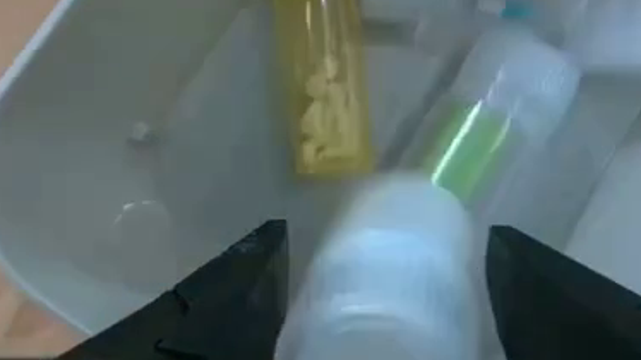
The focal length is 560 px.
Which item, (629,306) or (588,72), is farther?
(588,72)

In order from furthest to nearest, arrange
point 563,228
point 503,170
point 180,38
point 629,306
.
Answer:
point 563,228 > point 180,38 > point 503,170 > point 629,306

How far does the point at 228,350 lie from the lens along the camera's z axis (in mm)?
70

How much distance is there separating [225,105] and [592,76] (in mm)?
121

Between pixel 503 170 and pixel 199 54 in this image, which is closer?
pixel 503 170

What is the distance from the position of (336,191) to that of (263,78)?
4.1 cm

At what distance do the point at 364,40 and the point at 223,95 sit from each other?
4.7cm

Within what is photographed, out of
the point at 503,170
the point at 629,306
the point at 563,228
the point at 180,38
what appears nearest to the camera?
the point at 629,306

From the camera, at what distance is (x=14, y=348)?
0.535 ft

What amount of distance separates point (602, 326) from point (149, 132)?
5.18 inches

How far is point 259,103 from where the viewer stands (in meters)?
0.17

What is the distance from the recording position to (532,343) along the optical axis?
8.5cm

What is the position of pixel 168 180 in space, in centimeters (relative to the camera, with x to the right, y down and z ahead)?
(-4.4, 0.0, 16.2)

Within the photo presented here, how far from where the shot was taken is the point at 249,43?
0.17 metres

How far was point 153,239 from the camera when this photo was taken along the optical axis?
0.16 meters

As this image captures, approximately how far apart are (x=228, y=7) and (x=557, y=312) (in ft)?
0.41

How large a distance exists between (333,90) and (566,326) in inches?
4.02

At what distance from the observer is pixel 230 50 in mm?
167

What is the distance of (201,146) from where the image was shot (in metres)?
0.16

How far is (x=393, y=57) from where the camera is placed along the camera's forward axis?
0.566ft

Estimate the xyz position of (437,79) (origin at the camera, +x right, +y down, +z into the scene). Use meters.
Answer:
(0.037, -0.032, 0.174)

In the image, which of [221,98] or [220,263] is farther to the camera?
[221,98]

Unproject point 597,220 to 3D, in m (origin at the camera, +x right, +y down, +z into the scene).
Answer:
(0.084, 0.012, 0.165)
